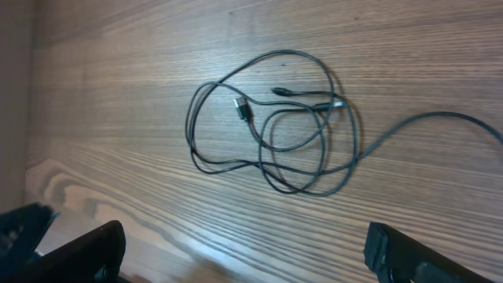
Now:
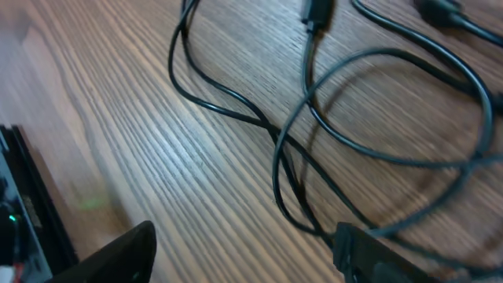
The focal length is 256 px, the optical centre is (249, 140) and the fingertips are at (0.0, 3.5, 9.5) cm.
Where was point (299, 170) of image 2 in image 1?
[277, 173]
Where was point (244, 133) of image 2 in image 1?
[246, 174]
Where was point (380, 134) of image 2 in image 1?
[294, 140]
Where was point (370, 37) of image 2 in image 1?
[269, 110]
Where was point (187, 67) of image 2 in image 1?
[204, 165]
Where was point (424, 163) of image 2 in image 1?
[310, 139]
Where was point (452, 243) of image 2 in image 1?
[341, 159]
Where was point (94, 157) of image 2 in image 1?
[177, 247]
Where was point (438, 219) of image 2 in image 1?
[332, 155]
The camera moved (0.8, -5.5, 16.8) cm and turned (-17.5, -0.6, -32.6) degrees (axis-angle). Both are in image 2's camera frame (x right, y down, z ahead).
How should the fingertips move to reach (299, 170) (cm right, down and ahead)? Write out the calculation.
In image 1: (277, 173)
Lens distortion: small
Without the rotation = (277, 173) rotated by (17.5, 0.6, 32.6) degrees = (279, 109)
Disparity in y = 109 - 170 = -61 px
Pixels from centre = 109 - 140 = -31 px
Depth = (focal length * move down - pixels from centre * move ahead) / disparity = (256 * (-5.5) - (-31) * 16.8) / (-61) = (-1408 - (-520.8)) / (-61) = -887.2 / (-61) = 14.5 cm
Right of the camera = (x - centre x) * depth / focal length = (299 - 249) * 14.5 / 256 = 2.8 cm
Down from the camera = (y - centre y) * depth / focal length = (170 - 140) * 14.5 / 256 = 1.7 cm
From the fingertips = (right, down, depth) - fingertips = (2.8, 1.7, 14.5) - (0.0, 3.5, 9.5) = (2.8, -1.8, 5.0) cm
Is that point where the fingertips would close? no
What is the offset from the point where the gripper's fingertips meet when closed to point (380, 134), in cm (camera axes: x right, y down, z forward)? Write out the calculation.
In image 1: (294, 140)
Lens distortion: small
Without the rotation = (294, 140) rotated by (17.5, 0.6, 32.6) degrees = (313, 90)
Disparity in x = 313 - 380 = -67 px
Pixels from centre = 313 - 249 = 64 px
Depth = (focal length * move right - pixels from centre * move ahead) / disparity = (256 * 0.8 - 64 * 16.8) / (-67) = (204.8 - 1075.2) / (-67) = -870.4 / (-67) = 13.0 cm
Right of the camera = (x - centre x) * depth / focal length = (380 - 249) * 13.0 / 256 = 6.7 cm
Down from the camera = (y - centre y) * depth / focal length = (134 - 140) * 13.0 / 256 = -0.3 cm
From the fingertips = (right, down, depth) - fingertips = (6.7, -0.3, 13.0) - (0.0, 3.5, 9.5) = (6.7, -3.8, 3.5) cm
Is that point where the fingertips would close? no
